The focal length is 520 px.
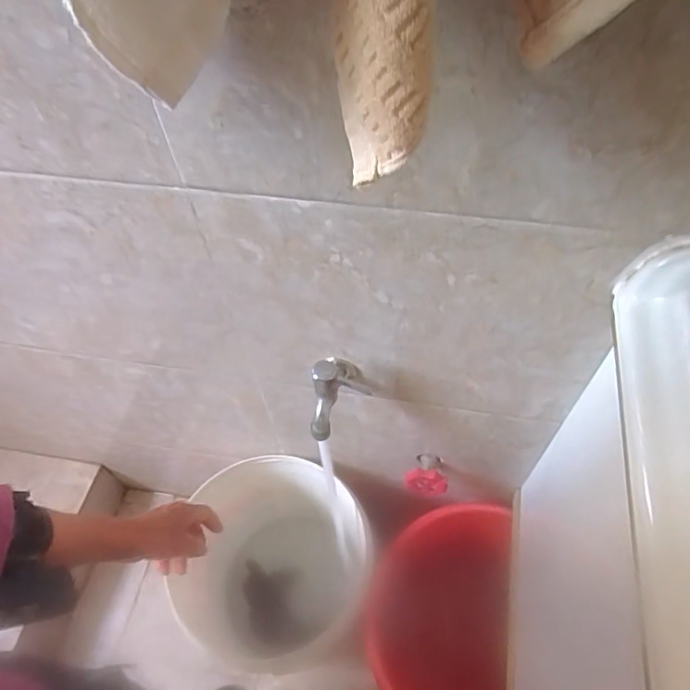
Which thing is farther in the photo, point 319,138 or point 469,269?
point 469,269

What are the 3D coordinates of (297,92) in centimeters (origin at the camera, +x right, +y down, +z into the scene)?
(-3.0, -16.4, 35.3)

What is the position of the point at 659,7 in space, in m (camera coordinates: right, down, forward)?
(0.161, -0.171, 0.274)

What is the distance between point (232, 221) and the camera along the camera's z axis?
46.4 centimetres

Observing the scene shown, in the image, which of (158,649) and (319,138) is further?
(158,649)

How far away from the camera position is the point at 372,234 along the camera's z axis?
44.2 centimetres

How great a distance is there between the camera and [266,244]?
47.9 centimetres

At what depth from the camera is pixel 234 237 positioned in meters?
0.480

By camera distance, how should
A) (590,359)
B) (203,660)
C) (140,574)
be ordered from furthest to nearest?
(140,574) → (203,660) → (590,359)

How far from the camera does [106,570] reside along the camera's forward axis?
1100 millimetres

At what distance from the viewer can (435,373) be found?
1.921 ft

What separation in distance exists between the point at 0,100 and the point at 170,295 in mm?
216

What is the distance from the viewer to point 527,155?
0.358 m

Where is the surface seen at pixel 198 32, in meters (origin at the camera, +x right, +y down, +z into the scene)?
(-0.064, -0.136, 0.240)

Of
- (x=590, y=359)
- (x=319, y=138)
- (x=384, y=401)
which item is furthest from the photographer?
(x=384, y=401)

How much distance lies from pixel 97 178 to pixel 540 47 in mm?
365

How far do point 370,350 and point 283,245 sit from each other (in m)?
0.161

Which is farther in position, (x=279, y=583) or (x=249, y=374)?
(x=279, y=583)

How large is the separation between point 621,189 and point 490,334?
18.7 cm

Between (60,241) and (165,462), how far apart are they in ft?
1.974

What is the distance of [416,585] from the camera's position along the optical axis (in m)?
0.838

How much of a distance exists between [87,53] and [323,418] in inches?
15.29

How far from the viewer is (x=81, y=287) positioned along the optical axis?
0.589 m
